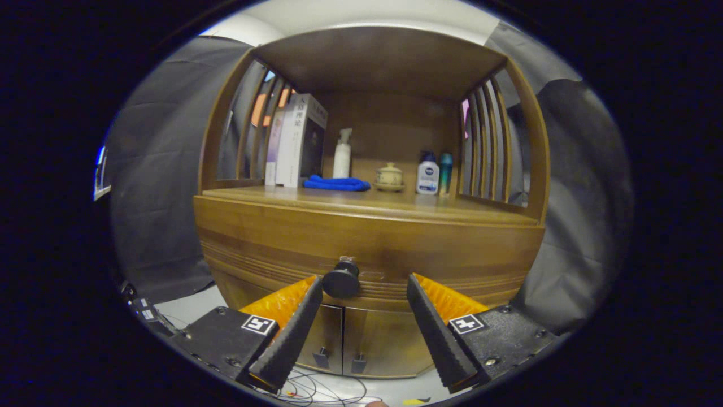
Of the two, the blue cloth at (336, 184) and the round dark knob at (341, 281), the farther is the blue cloth.
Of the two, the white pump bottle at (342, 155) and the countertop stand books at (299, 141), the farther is the white pump bottle.
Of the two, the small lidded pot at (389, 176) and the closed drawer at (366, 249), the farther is the small lidded pot.
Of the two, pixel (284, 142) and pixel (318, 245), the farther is pixel (284, 142).
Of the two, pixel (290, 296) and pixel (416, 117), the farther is pixel (416, 117).
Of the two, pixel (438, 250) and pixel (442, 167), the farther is pixel (442, 167).
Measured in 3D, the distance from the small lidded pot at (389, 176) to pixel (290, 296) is 396 millimeters.
